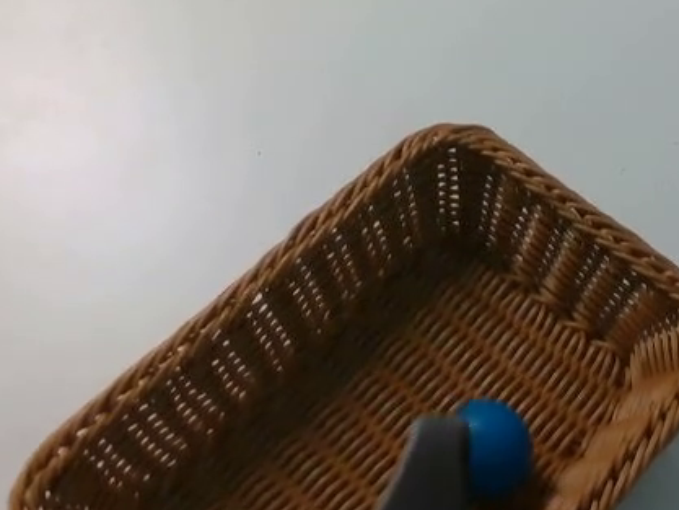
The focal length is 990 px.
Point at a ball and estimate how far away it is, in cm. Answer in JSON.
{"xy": [492, 447], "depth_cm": 45.3}
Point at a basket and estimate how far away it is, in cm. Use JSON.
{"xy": [560, 191], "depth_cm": 50.6}
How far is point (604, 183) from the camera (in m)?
0.59
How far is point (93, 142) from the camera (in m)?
0.60
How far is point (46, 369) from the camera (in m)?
0.52
